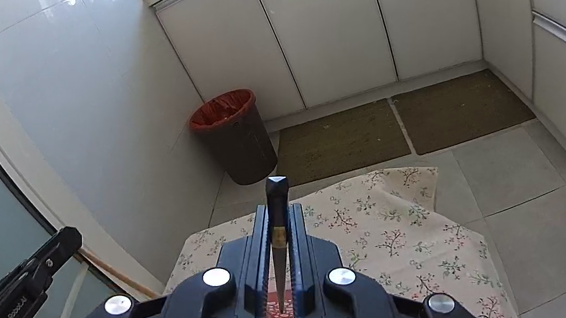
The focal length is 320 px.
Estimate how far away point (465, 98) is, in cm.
108.6
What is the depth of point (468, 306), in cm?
34.7
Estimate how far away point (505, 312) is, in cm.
31.6
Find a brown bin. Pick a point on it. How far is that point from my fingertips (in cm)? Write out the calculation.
Where the fingertips would meet: pixel (282, 225), depth ≈ 12.9 cm
Brown bin: pixel (228, 124), depth ≈ 104.2 cm
Forward = object depth − fingertip depth = 104.2 − 12.9 = 91.3 cm
Right of the fingertips ≈ -17.0 cm
Down from the fingertips ≈ -8.2 cm
Straight-line distance = √(forward² + right² + down²) = √(91.3² + (-17.0)² + (-8.2)²) = 93.2 cm
